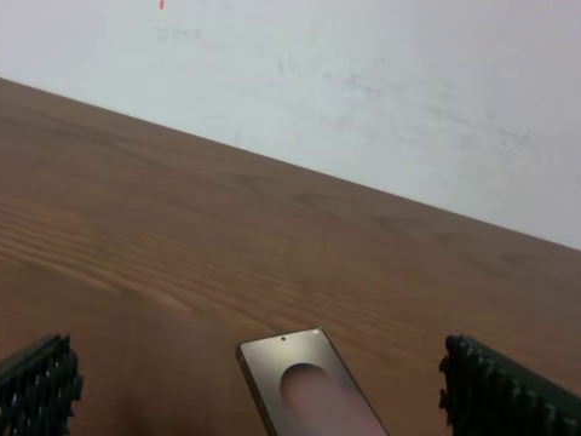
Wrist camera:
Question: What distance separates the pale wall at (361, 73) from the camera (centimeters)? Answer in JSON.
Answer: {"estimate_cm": 55.6}

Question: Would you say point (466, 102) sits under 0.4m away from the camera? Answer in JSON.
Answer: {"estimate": false}

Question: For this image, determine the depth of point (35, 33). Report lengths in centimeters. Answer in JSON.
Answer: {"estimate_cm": 53.0}

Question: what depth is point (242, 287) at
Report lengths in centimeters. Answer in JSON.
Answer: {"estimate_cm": 35.2}

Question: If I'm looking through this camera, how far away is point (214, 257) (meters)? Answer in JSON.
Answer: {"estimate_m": 0.374}

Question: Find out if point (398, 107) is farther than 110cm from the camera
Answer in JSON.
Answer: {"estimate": false}

